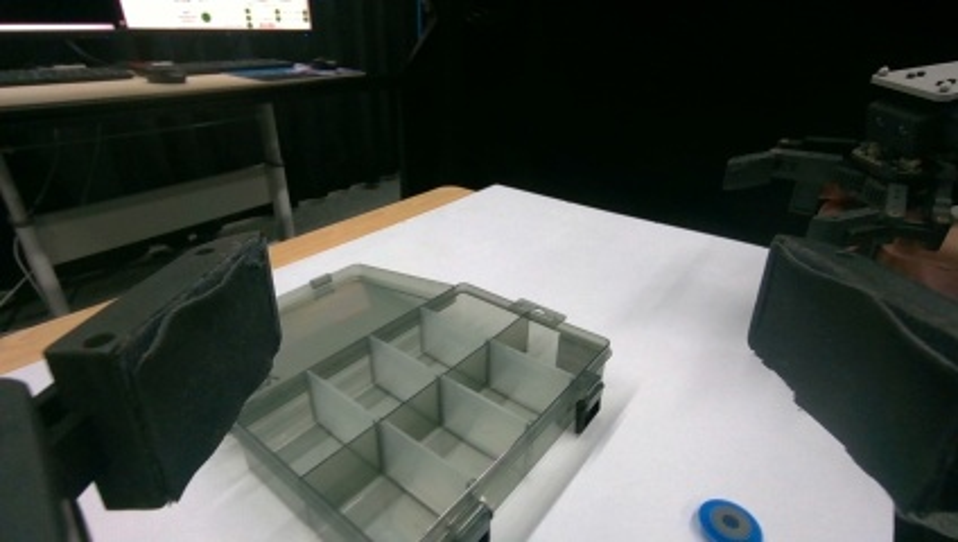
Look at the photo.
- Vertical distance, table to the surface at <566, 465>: 0.0 centimetres
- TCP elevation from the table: 18.3 centimetres
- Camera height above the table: 22.7 centimetres
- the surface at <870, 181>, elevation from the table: 13.4 centimetres
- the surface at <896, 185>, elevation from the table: 13.7 centimetres
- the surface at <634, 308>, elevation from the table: 0.0 centimetres
